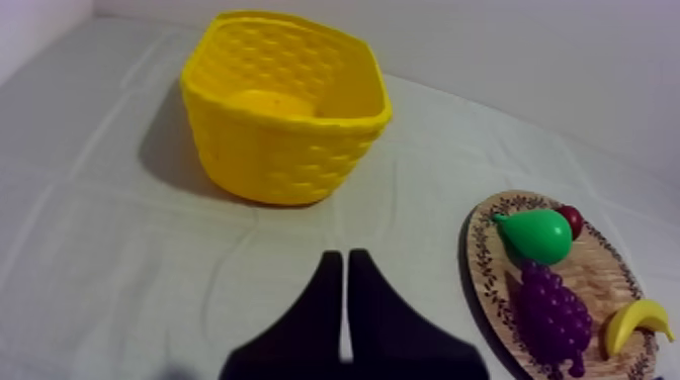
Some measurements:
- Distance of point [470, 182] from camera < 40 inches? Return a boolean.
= True
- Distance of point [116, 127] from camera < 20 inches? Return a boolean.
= True
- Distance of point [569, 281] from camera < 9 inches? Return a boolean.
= False
